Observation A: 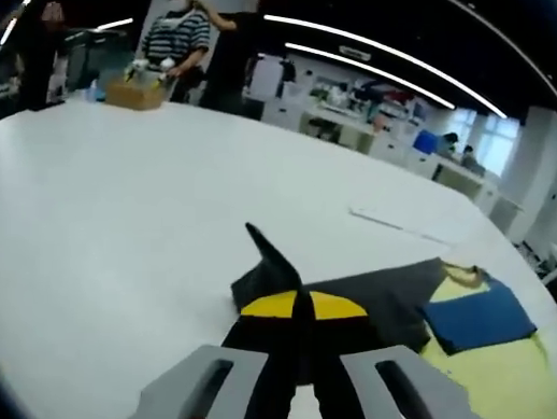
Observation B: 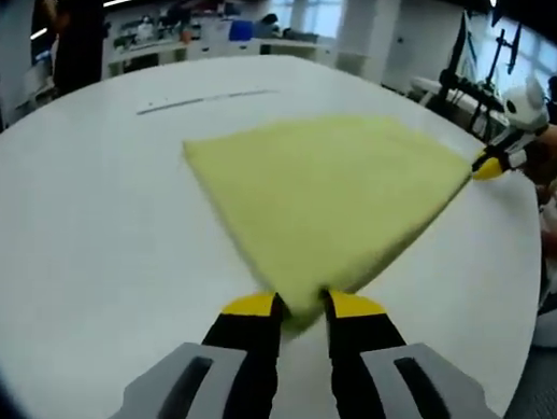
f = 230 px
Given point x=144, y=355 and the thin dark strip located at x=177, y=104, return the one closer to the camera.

point x=144, y=355

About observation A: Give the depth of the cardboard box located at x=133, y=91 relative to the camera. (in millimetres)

718 mm

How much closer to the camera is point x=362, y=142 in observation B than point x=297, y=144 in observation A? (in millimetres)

525 mm

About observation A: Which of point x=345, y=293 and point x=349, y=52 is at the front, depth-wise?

point x=345, y=293

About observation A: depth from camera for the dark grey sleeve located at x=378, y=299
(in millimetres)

247 mm

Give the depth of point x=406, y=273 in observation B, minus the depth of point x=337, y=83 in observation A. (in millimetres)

-5106 mm

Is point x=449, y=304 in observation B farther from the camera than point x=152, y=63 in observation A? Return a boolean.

false

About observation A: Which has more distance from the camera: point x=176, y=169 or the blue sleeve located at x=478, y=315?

point x=176, y=169

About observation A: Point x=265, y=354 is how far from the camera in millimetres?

64 mm

